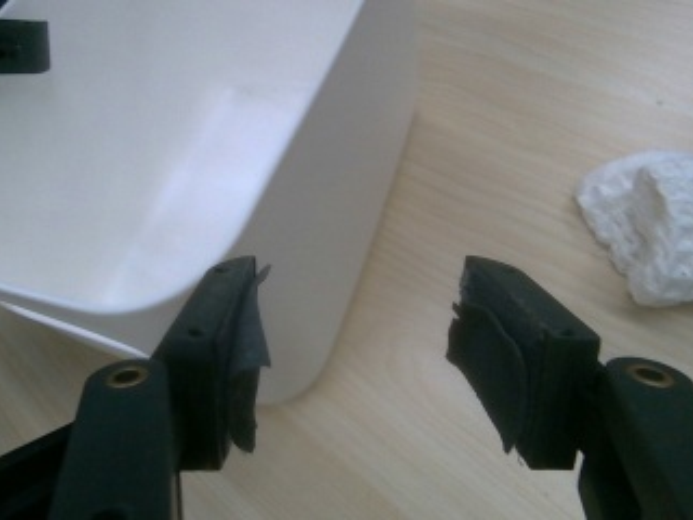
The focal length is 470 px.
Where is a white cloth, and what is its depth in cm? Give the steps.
Location: (681, 209)
Opposite edges: (676, 154), (679, 301)
Apparent size = √((679 − 676)² + (301 − 154)²) = 147 px
Real size ≈ 6.9 cm
Depth = focal length × real size / apparent size = 470 × 6.9 / 147 = 22.1 cm
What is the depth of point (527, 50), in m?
0.343
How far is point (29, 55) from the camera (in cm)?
22.6
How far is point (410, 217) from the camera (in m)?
0.293
